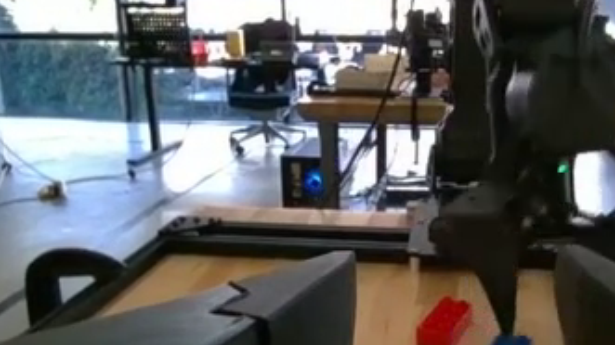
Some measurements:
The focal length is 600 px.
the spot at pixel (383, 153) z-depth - 3.080 m.
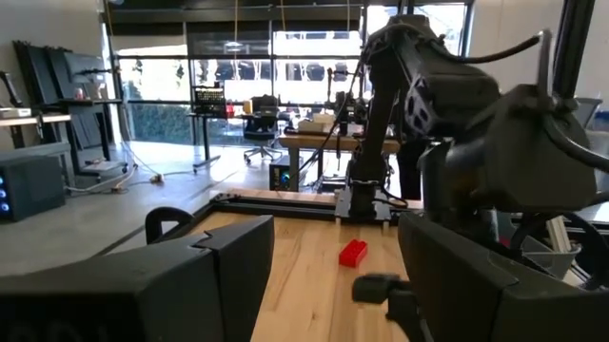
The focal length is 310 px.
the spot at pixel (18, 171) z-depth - 2.633 m.
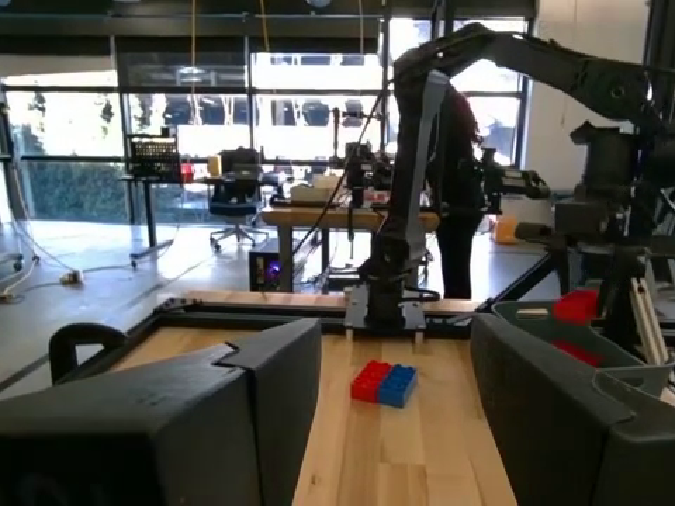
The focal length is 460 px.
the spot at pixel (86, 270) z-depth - 3.892 m.
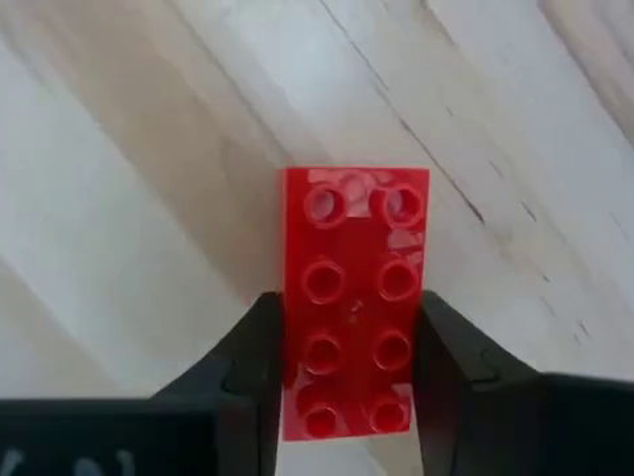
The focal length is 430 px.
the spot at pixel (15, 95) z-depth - 0.102 m.
